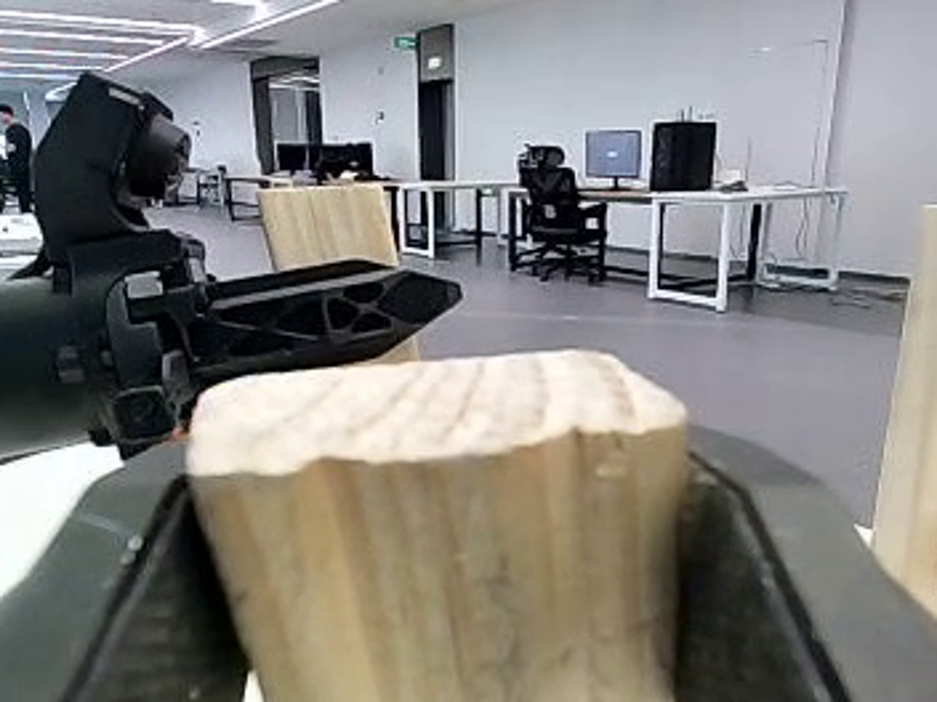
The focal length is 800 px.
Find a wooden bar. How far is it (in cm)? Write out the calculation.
Position in the image: (437, 533)
Edges: (254, 666), (669, 666)
Size in the image = 669 - 254 = 415 px
Real size ≈ 4.1 cm
Depth = focal length × real size / size in the image = 800 × 4.1 / 415 = 7.9 cm
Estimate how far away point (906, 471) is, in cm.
26.3
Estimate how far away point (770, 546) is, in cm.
6.6
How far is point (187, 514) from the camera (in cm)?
7.2
